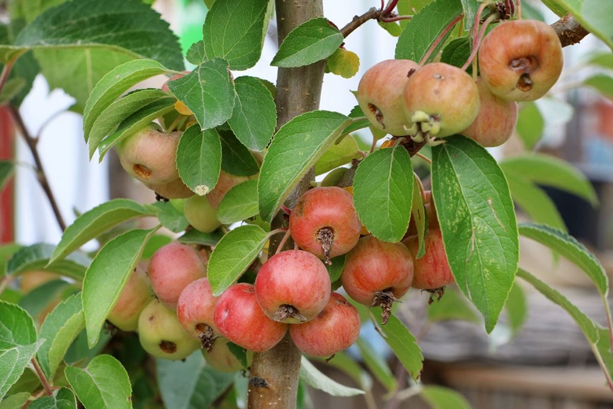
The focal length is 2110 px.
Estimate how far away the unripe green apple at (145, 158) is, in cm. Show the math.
Endpoints: (117, 153), (176, 153)
Real size ~ 2.6 cm
Size in the image = 176 - 117 = 59 px
Depth = focal length * real size / size in the image = 2110 * 2.6 / 59 = 93.0 cm
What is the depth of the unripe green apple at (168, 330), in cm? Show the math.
Endpoints: (144, 308), (185, 359)
Real size ~ 3.1 cm
Size in the image = sqrt((185 - 144)**2 + (359 - 308)**2) = 65 px
Depth = focal length * real size / size in the image = 2110 * 3.1 / 65 = 100.6 cm
